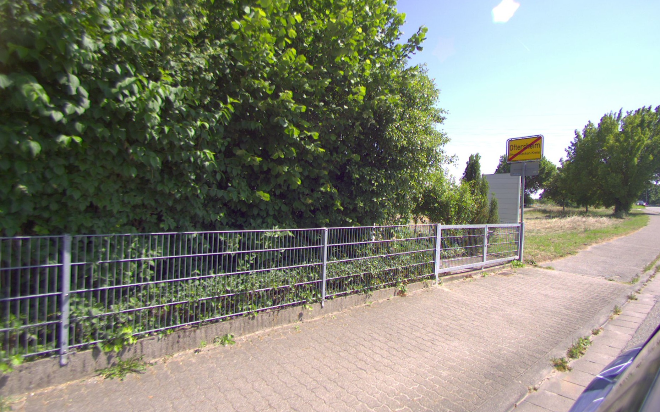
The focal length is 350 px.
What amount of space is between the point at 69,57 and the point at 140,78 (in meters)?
0.39

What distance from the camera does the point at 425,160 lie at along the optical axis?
524cm

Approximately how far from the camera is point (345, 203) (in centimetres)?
512

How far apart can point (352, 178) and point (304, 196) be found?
28.9 inches

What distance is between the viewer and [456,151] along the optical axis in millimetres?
5926

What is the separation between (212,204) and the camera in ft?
12.3

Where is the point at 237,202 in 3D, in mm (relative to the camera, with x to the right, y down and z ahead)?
(-1077, -43, 4082)

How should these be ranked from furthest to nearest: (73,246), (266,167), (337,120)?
(337,120) → (266,167) → (73,246)

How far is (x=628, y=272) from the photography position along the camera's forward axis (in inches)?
301

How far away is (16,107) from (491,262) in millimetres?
7646

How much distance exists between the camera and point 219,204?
395 centimetres

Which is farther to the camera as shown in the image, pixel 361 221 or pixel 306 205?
pixel 361 221

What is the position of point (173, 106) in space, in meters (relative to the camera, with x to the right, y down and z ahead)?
(-1.30, -0.80, 2.89)

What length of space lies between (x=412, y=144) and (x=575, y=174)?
52.3 metres

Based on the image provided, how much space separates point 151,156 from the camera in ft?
9.08

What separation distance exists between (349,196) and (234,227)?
1806mm

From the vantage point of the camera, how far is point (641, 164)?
4289 centimetres

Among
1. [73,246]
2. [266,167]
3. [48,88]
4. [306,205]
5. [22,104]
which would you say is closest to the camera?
[22,104]

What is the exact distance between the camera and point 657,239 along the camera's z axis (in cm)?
1488

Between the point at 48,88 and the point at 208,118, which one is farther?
the point at 208,118

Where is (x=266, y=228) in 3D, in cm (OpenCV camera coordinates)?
(-74, 25, 411)

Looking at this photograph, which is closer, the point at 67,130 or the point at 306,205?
the point at 67,130

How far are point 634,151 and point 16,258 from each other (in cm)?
5538
